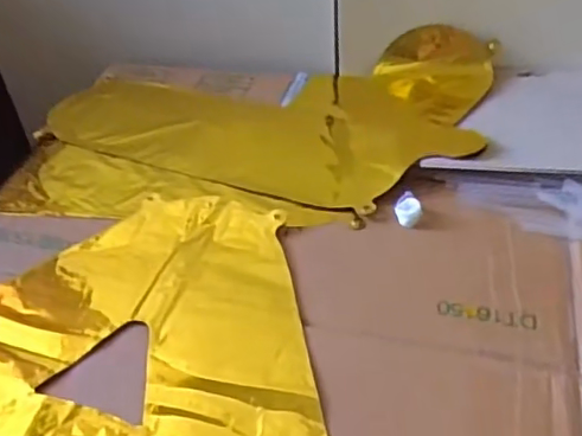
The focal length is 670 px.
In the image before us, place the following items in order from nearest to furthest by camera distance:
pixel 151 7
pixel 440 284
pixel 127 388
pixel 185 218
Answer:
1. pixel 127 388
2. pixel 440 284
3. pixel 185 218
4. pixel 151 7

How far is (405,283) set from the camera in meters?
0.468

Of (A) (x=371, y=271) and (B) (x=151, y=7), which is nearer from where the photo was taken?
(A) (x=371, y=271)

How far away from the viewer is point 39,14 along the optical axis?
0.928 meters

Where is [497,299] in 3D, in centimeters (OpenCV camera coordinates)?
(14.0, 5.5, 45.4)

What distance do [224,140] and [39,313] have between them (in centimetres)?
23.7

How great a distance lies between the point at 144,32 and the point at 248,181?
57.2cm

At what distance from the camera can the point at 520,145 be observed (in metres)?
0.557

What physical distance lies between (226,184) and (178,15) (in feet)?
1.910

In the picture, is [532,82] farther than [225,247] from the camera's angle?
Yes

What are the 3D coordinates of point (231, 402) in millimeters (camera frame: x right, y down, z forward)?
(-36, 112, 405)

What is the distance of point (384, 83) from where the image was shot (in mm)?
681

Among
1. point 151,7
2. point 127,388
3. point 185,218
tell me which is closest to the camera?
point 127,388

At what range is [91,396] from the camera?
41.6 centimetres

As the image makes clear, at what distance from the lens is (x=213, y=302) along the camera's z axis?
1.532 ft

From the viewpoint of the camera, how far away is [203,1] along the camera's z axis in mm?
1066

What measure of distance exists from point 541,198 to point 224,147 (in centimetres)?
27.6

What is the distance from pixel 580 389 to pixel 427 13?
2.024ft

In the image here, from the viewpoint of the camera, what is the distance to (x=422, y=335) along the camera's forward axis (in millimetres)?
434

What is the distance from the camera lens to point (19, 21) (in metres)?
0.915

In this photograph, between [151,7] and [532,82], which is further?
[151,7]

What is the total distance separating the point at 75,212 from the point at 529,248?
366 millimetres

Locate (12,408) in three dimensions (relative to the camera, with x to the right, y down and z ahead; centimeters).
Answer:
(-17.3, 11.8, 41.1)
